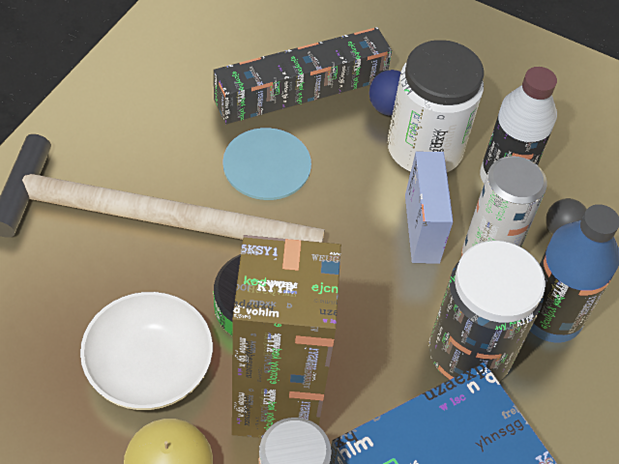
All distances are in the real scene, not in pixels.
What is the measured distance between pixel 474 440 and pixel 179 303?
291 mm

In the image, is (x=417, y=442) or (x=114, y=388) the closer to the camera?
(x=417, y=442)

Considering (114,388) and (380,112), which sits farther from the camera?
(380,112)

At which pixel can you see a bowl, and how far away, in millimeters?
(146,350), 943 millimeters

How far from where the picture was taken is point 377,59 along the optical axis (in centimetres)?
111.7

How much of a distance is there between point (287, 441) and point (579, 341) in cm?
35.3

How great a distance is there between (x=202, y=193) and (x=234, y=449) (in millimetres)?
277

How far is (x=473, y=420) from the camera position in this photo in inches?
33.72

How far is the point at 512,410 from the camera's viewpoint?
34.02 inches

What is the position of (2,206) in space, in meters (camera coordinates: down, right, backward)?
(-0.025, -0.295, -0.994)

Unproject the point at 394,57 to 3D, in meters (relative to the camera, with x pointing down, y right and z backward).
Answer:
(-0.198, 0.096, -1.175)

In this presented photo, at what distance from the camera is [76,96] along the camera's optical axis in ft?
3.649

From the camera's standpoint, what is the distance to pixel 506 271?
85.9cm

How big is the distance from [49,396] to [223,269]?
0.192m

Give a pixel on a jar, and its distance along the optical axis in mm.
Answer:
(486,309), 838 mm

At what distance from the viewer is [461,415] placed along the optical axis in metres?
0.859

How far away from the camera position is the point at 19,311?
0.962 metres

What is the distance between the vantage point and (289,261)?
2.508 ft

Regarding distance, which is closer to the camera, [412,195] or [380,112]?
[412,195]
